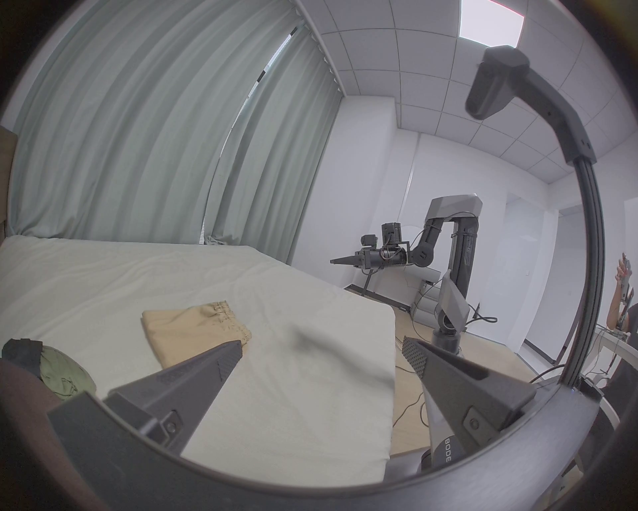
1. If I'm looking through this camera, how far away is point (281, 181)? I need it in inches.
Approximately 69.9in.
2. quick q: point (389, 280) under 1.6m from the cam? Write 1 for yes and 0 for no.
0
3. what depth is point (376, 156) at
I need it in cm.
203.1cm or so.
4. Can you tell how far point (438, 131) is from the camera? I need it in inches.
Depth: 84.0in.
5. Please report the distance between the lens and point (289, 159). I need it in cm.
Its depth is about 172.4cm.
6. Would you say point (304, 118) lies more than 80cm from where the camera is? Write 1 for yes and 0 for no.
1
